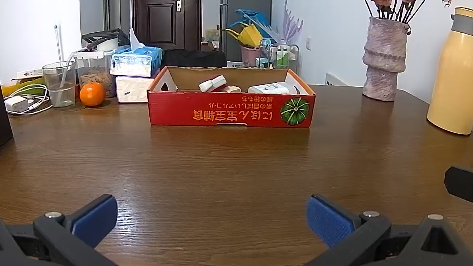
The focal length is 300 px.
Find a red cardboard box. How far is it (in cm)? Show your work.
Location: (177, 101)
Edges: (147, 95), (314, 99)
Apparent size = √((314 − 147)² + (99 − 95)²) = 167 px
Real size ≈ 32.5 cm
Distance = focal length × real size / apparent size = 300 × 32.5 / 167 = 58.4 cm
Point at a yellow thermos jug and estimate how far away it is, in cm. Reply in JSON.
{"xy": [463, 69], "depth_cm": 51.7}
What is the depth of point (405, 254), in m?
0.063
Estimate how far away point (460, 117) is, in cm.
54.9
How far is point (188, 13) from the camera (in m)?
4.749
